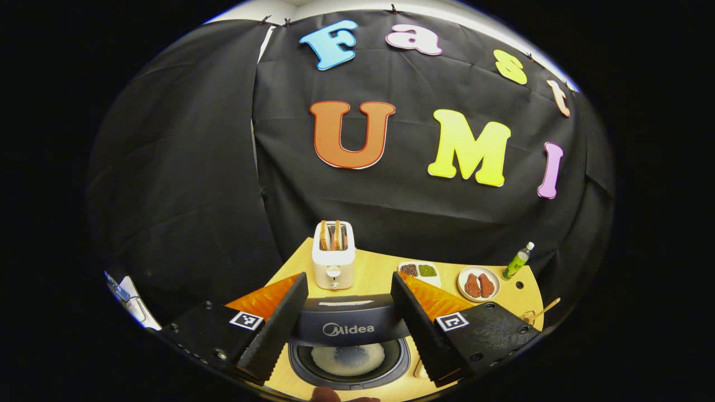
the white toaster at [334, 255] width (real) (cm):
11
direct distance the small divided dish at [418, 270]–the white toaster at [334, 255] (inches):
13
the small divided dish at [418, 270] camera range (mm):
556
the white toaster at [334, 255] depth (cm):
42
